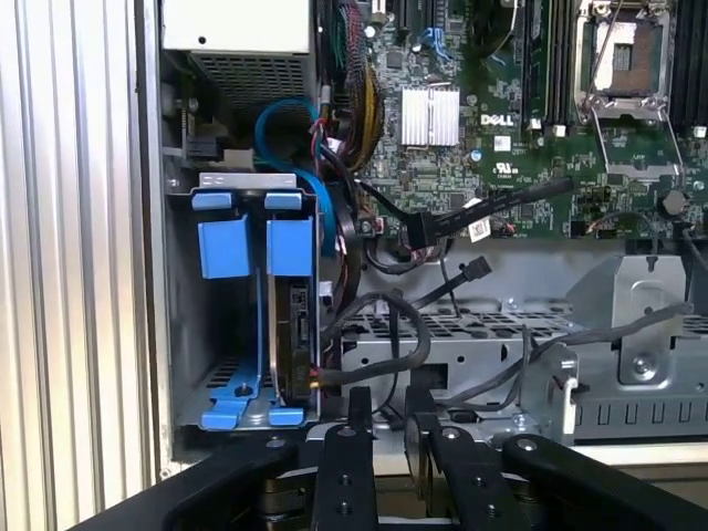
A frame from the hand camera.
Input: Report the point-to-point distance between the spot at (285, 477) and the perforated bracket at pixel (476, 322).
1) 388 millimetres
2) 246 millimetres
Output: 2
Input: Kindly provide the distance between the spot at (622, 231) and the spot at (543, 159).
1) 90 millimetres
2) 195 millimetres
3) 41 millimetres
Output: 1
Input: Give the depth of the spot at (378, 232) relative to the camera.
1) 340 millimetres
2) 200 millimetres
Output: 1
Input: Could you check which is nearer to the camera, the perforated bracket at pixel (476, 322) or the spot at (635, 482)?
1) the perforated bracket at pixel (476, 322)
2) the spot at (635, 482)
Output: 2
